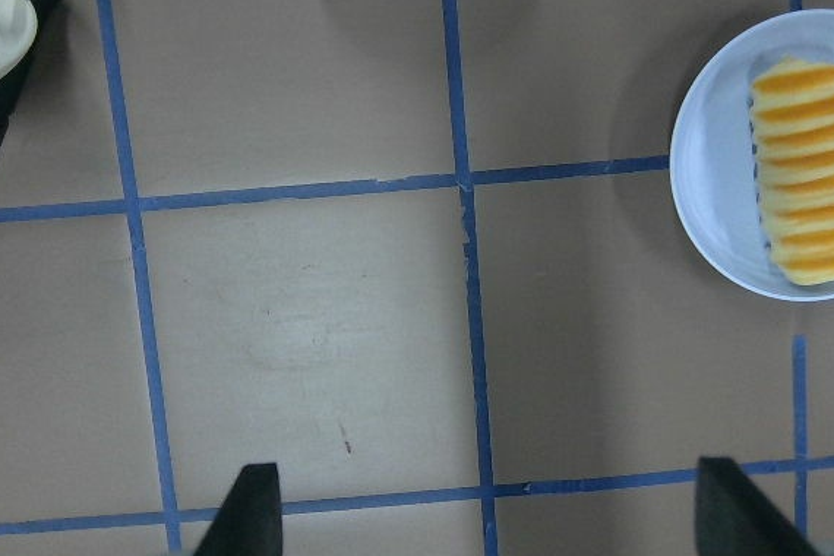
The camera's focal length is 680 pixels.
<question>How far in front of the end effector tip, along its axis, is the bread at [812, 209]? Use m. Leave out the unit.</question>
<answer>0.298</answer>
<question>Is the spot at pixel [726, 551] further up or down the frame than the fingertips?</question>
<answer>down</answer>
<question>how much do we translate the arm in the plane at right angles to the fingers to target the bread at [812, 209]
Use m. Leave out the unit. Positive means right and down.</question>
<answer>[0.239, -0.038]</answer>
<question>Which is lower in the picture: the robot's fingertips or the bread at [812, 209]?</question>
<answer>the robot's fingertips</answer>
